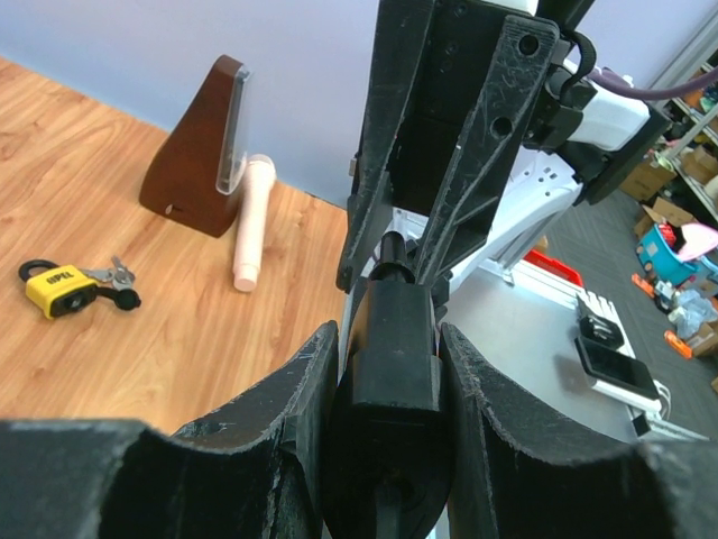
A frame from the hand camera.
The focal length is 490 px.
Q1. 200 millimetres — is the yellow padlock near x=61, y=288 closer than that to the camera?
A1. No

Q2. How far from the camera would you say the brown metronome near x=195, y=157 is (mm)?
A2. 562

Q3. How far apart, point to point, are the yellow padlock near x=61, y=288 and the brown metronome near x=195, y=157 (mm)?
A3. 197

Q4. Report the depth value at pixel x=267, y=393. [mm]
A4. 86

